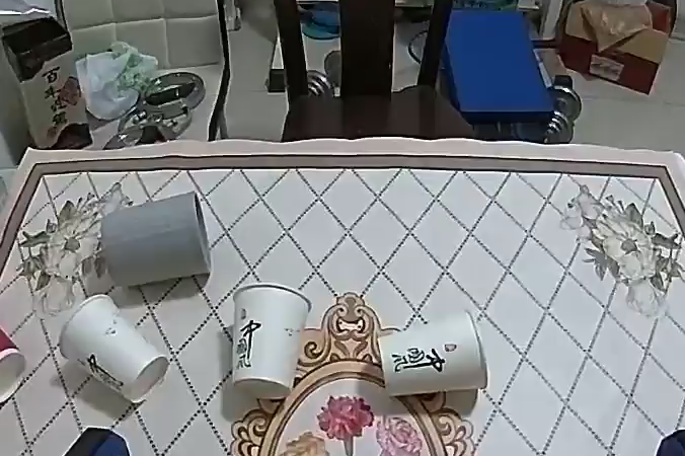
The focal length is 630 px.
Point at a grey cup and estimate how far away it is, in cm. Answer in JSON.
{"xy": [152, 240], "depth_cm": 58.1}
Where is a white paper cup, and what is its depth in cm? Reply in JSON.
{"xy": [101, 336], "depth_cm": 51.6}
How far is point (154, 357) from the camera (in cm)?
52.7
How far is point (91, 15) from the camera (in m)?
1.30
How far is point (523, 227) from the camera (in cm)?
71.6
